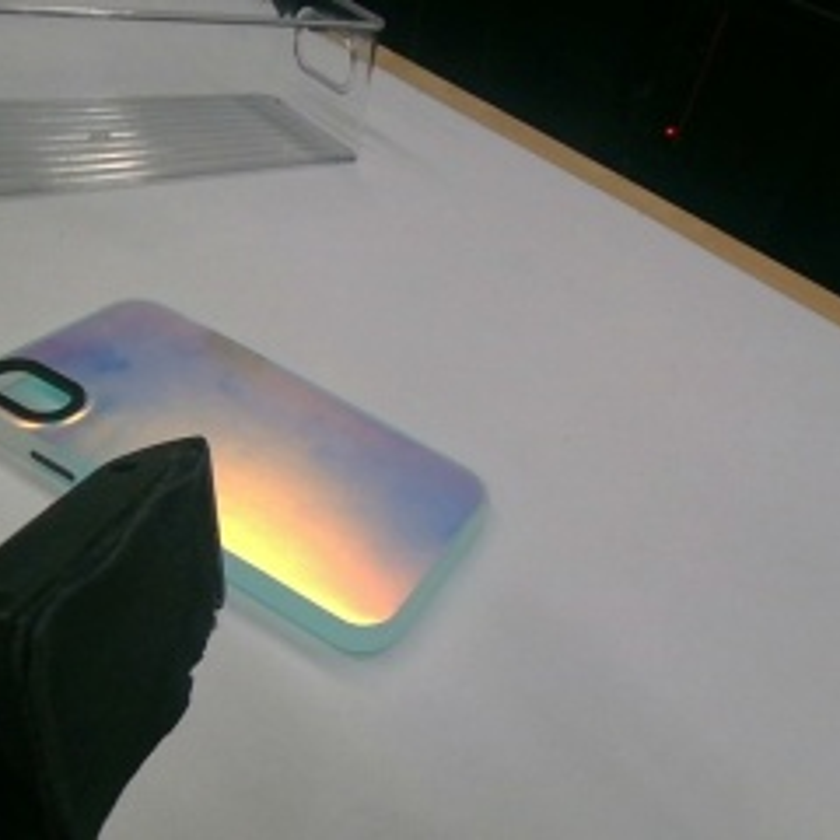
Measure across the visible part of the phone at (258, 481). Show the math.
Actual span ≈ 14.6 cm
Edges: (19, 347), (440, 584)
Span in pixels = √((440 - 19)² + (584 - 347)²) = 483 px
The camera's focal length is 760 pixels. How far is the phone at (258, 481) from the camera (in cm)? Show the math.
Distance = focal length × actual span / span in pixels = 760 × 14.6 / 483 = 23.0 cm
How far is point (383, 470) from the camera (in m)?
0.229
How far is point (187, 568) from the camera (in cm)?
7.6
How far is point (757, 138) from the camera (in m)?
1.738
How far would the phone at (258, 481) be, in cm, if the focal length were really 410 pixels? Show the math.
Distance = focal length × actual span / span in pixels = 410 × 14.6 / 483 = 12.4 cm
